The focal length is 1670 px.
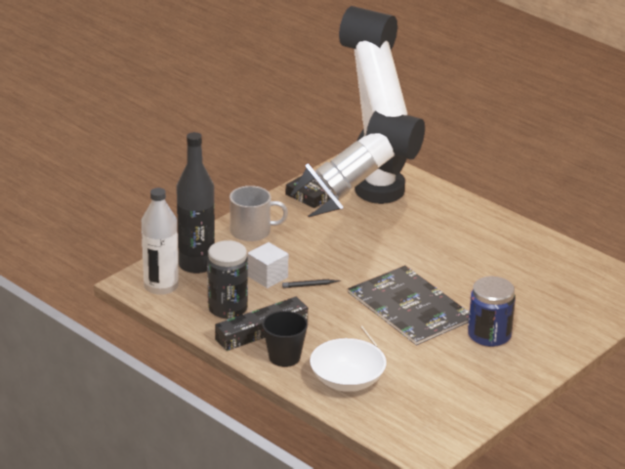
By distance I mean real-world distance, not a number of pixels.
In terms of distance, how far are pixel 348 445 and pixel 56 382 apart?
53.3 cm

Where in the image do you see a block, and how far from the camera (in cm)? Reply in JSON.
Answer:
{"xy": [268, 265], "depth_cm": 335.7}

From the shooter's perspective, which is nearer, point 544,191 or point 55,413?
point 55,413

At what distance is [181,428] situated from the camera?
2.746 meters

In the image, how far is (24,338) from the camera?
2985 millimetres

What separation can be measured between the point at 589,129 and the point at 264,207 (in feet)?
6.519

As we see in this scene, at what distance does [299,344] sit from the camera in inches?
123.63

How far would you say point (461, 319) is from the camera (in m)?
3.294

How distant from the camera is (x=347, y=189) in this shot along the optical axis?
3.318 meters

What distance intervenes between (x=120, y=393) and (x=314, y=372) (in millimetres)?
419

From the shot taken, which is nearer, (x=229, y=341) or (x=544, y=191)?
(x=229, y=341)

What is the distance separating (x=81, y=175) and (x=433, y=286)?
1810mm

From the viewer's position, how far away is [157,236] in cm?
328.6

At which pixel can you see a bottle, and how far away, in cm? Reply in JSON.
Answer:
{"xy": [194, 210], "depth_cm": 334.5}

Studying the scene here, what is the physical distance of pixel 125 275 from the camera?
3416mm

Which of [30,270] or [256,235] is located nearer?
[256,235]

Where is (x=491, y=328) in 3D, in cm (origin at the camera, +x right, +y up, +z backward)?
(34.3, -18.0, -320.4)

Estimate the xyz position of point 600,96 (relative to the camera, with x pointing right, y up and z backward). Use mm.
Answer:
(929, 446, -5406)

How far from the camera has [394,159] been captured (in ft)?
11.837
